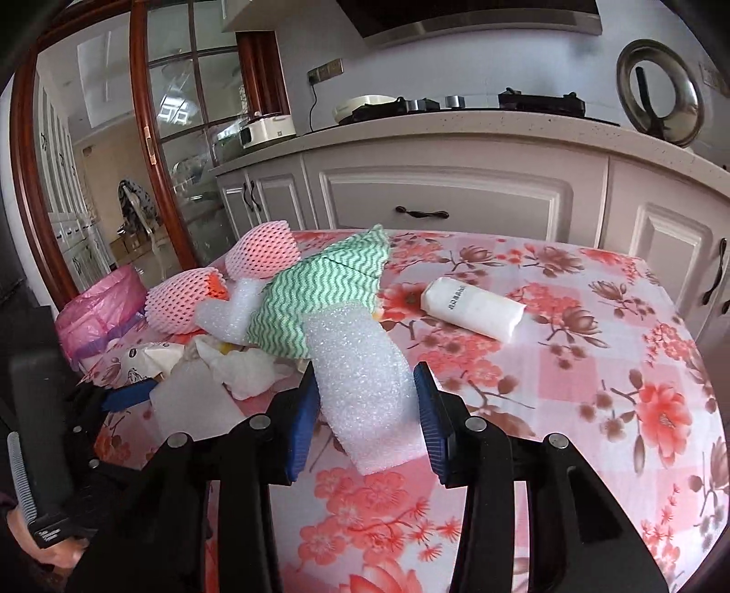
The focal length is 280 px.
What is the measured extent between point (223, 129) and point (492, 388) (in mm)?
1751

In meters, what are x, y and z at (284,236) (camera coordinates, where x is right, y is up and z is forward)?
(-0.118, 0.092, 0.378)

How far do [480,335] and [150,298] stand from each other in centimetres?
39.7

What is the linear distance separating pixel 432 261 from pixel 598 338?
232 millimetres

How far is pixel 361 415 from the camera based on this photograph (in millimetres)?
101

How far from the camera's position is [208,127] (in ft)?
3.820

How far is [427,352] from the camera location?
0.235m

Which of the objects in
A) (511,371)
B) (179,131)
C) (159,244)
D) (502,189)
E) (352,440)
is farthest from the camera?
(159,244)

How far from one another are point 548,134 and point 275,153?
2.409 feet

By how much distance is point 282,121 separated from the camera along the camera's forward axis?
1130 mm

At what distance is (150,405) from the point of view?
0.720 feet

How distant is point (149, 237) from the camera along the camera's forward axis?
2008mm

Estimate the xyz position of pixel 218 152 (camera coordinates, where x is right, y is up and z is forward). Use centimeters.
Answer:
(-85.2, 85.1, 127.7)

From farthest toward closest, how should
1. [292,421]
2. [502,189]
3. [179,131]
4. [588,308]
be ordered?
1. [179,131]
2. [502,189]
3. [588,308]
4. [292,421]

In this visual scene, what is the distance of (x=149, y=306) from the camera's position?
0.291m

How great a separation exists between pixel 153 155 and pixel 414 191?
133.1cm

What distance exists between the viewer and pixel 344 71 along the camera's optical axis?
3.294ft

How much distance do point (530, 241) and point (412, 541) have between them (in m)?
0.417

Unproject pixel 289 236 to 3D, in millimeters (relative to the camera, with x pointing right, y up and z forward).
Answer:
(-110, 91, 380)

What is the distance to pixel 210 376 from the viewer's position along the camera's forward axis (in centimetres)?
17.7

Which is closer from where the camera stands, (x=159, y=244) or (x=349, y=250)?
(x=349, y=250)

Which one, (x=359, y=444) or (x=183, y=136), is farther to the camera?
(x=183, y=136)
